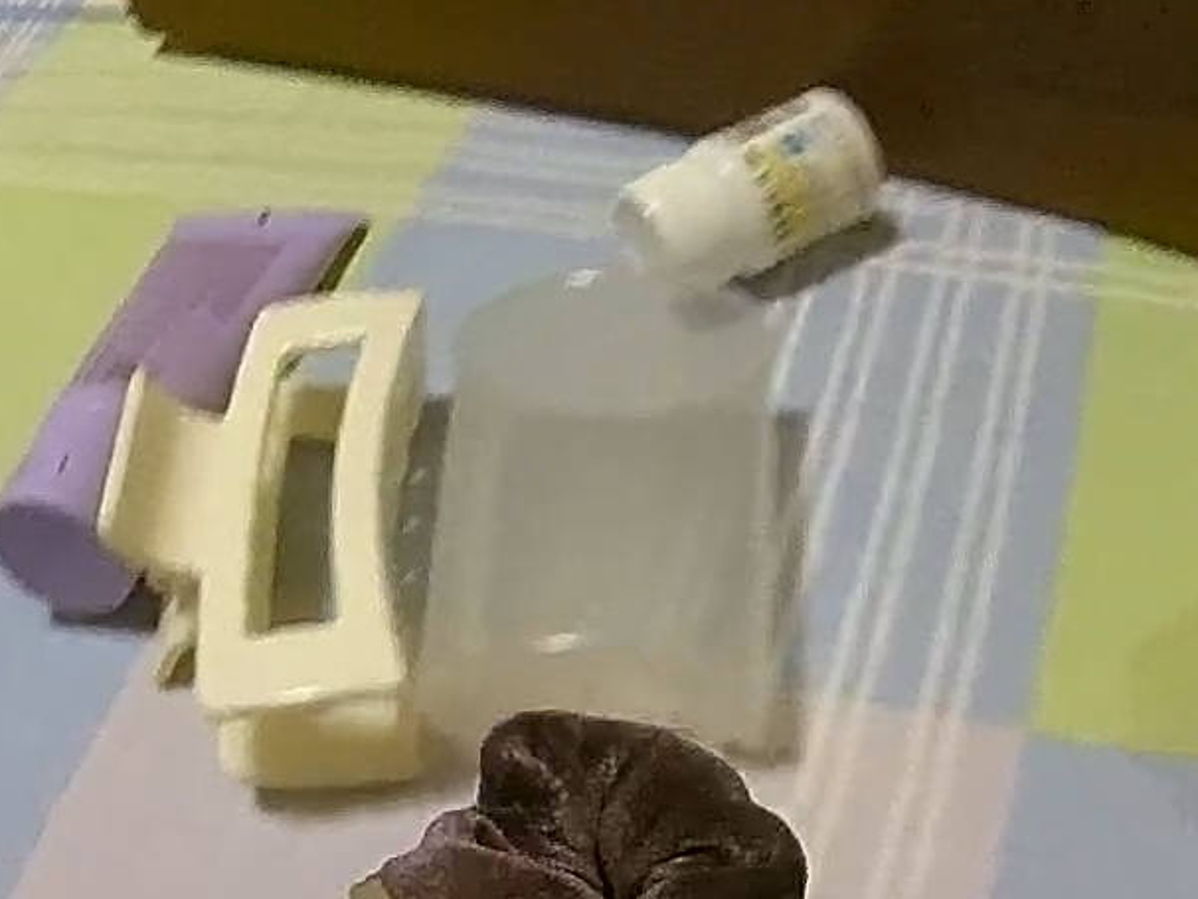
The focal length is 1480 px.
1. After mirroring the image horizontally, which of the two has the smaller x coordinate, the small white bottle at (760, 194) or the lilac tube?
The small white bottle
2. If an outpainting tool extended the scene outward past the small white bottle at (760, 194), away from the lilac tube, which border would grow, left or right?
Right
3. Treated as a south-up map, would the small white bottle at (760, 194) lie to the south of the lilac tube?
Yes
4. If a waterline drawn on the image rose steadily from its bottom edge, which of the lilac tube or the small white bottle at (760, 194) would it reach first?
The lilac tube
